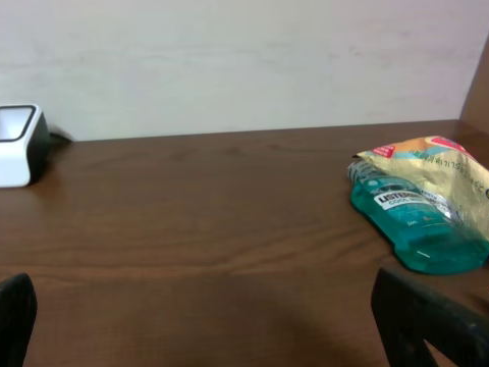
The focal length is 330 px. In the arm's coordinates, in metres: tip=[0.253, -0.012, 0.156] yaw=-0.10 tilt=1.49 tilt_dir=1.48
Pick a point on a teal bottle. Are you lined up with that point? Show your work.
Teal bottle: pixel (440, 248)
Spot straight below the gripper: below the image
Error right in the image ≈ 0.214 m
Error up in the image ≈ 0.169 m
Image right, in the arm's axes = (cos(yaw), sin(yaw)) = (cos(-0.10), sin(-0.10)) = (0.995, -0.100)
Image up, in the arm's axes = (-sin(yaw), cos(yaw)) = (0.100, 0.995)
Move = error right · image right + error up · image up = 0.214 · (0.995, -0.100) + 0.169 · (0.100, 0.995) = (0.230, 0.147) m
New position = tip + move = (0.253, -0.012) + (0.230, 0.147) = (0.483, 0.135) m
Length of the move = √(0.230² + 0.147²) = 0.273 m
Lined up (within 0.02 m)? 0.273 ≥ 0.02, so no
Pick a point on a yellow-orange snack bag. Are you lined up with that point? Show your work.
Yellow-orange snack bag: pixel (429, 161)
Spot straight below the gripper: below the image
Error right in the image ≈ 0.252 m
Error up in the image ≈ 0.270 m
Image right, in the arm's axes = (cos(yaw), sin(yaw)) = (cos(-0.10), sin(-0.10)) = (0.995, -0.100)
Image up, in the arm's axes = (-sin(yaw), cos(yaw)) = (0.100, 0.995)
Move = error right · image right + error up · image up = 0.252 · (0.995, -0.100) + 0.270 · (0.100, 0.995) = (0.278, 0.243) m
New position = tip + move = (0.253, -0.012) + (0.278, 0.243) = (0.531, 0.231) m
Length of the move = √(0.278² + 0.243²) = 0.369 m
Lined up (within 0.02 m)? 0.369 ≥ 0.02, so no
